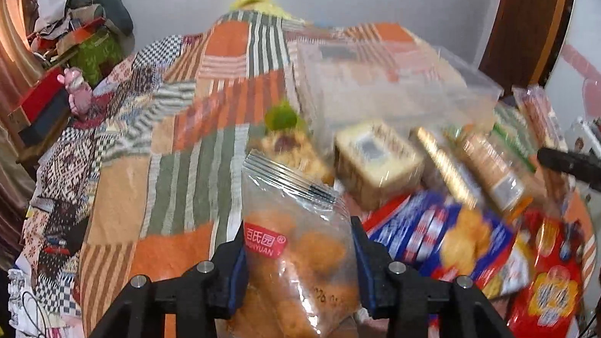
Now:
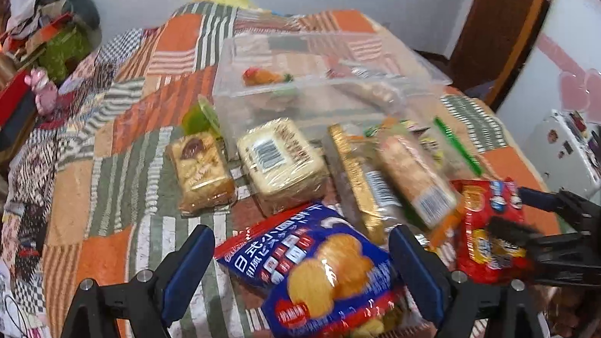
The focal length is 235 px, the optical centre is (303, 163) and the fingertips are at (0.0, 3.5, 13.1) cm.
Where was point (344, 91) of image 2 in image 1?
[412, 98]
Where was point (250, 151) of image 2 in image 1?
[353, 145]
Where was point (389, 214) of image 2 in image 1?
[479, 198]
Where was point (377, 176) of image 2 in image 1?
[465, 168]
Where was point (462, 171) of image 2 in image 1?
[521, 169]
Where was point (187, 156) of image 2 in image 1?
[281, 151]
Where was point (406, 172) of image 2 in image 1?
[485, 165]
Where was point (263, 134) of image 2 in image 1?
[361, 131]
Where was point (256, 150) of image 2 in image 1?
[359, 144]
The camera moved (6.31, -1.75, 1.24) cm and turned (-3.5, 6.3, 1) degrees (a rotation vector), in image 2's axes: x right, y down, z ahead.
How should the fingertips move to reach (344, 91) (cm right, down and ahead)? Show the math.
In image 1: (412, 98)
Lens distortion: too large to triangulate
Depth by eye: about 21.2 cm
Right of the camera: about 3.9 cm
Down from the camera: about -6.8 cm
Offset = (right, down, depth) - fingertips = (3.9, -6.8, 21.2) - (0.0, 3.5, 13.1) = (3.9, -10.3, 8.1) cm
Is that point where the fingertips would close? no
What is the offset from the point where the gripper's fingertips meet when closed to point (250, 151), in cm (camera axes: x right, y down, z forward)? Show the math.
In image 1: (353, 145)
Lens distortion: small
Without the rotation = (353, 145) rotated by (3.5, -6.3, -1) degrees = (326, 130)
Parallax in x = 326 - 250 = 76 px
Pixels from centre = 326 - 303 = 23 px
Depth = (focal length * move right - pixels from centre * move ahead) / parallax = (235 * 6.31 - 23 * 1.24) / 76 = (1482.85 - 28.52) / 76 = 1454.33 / 76 = 19.1 cm
Right of the camera = (x - centre x) * depth / focal length = (250 - 303) * 19.1 / 235 = -4.3 cm
Down from the camera = (y - centre y) * depth / focal length = (151 - 163) * 19.1 / 235 = -1.0 cm
Offset = (right, down, depth) - fingertips = (-4.3, -1.0, 19.1) - (0.0, 3.5, 13.1) = (-4.3, -4.5, 6.0) cm
Is that point where the fingertips would close? no
